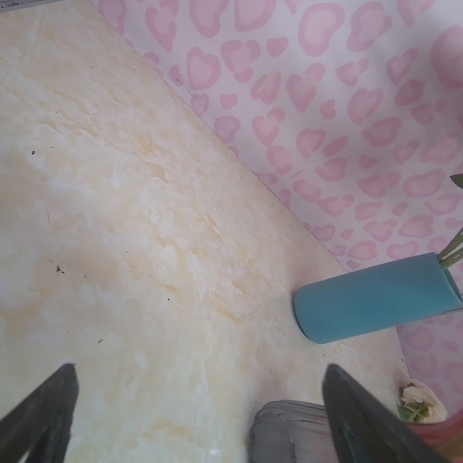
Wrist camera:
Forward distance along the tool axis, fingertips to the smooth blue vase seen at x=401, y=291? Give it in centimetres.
22.1 cm.

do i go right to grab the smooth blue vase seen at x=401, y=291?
Yes.

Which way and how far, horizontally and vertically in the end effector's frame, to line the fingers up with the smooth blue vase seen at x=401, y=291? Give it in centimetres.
Right: 28.8 cm, then down: 14.4 cm.

